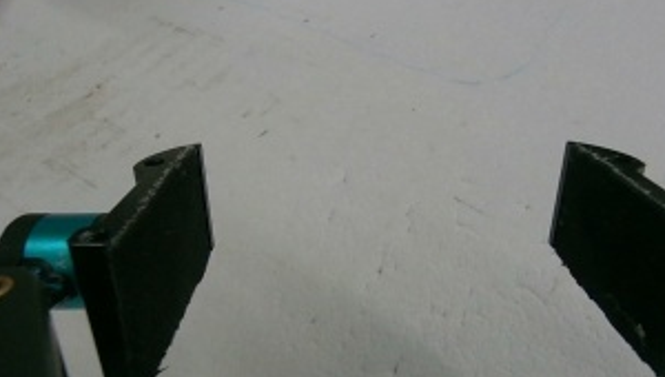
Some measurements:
[request] Roughly how far is the point at (550,200) from the point at (318,245) in the actual scene? No need to be exact.
[reply] The point at (318,245) lies at a distance from the point at (550,200) of about 3 inches.
[request] Give an estimate of the distance between the point at (519,271) and the point at (446,96). No need to be exact.
[reply] Straight-line distance, the point at (519,271) to the point at (446,96): 4 inches.
[request] How far off is the point at (211,145) from the point at (517,262)? No need to be exact.
[reply] A string stretched from the point at (517,262) to the point at (211,145) would measure 5 inches.
[request] I want to know how far the point at (550,200) is from the camera. No need to be exact.
[reply] The distance between the lens and the point at (550,200) is 7 inches.
[request] Give the depth of the point at (446,96) relative to the camera. No need to be exact.
[reply] By my estimate, the point at (446,96) is 9 inches from the camera.
[request] Is the separation between the point at (519,271) and the camera under 3 inches? Write 1 for yes and 0 for no.
[reply] 0
